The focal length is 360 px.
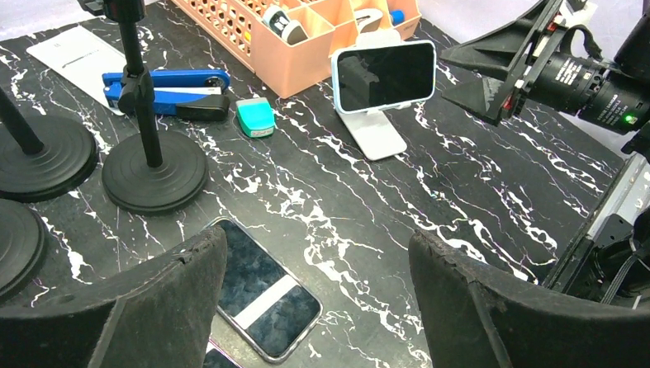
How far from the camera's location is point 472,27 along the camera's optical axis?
0.701 metres

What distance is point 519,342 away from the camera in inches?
2.60

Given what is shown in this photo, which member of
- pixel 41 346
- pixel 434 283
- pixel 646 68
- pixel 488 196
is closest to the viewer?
pixel 41 346

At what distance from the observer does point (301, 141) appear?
48.1cm

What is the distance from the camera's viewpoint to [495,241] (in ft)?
1.479

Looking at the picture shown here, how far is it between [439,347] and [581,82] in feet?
1.255

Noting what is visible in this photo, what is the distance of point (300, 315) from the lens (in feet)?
1.124

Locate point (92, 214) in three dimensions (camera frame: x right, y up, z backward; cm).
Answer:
(-24.3, -3.2, -36.8)

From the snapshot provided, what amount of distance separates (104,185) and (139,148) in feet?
0.181

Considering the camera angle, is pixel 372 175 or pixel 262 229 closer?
pixel 262 229

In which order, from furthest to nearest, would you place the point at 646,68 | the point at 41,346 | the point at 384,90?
the point at 384,90
the point at 646,68
the point at 41,346

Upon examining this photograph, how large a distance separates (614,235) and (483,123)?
9.39 inches

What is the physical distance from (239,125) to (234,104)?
0.140ft

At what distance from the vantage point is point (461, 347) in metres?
0.093

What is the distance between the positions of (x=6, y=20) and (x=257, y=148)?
37.9 cm

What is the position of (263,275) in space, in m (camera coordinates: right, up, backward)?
(-0.062, -0.092, -0.358)

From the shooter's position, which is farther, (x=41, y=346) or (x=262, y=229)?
(x=262, y=229)

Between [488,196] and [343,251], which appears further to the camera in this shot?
[488,196]

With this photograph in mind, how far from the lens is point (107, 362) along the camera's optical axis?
6.7 centimetres

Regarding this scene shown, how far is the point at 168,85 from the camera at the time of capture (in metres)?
0.461

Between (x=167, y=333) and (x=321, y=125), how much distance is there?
16.97 inches

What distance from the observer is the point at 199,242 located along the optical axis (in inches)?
4.73

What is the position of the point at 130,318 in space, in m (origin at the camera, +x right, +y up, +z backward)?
(-0.042, -0.029, -0.075)
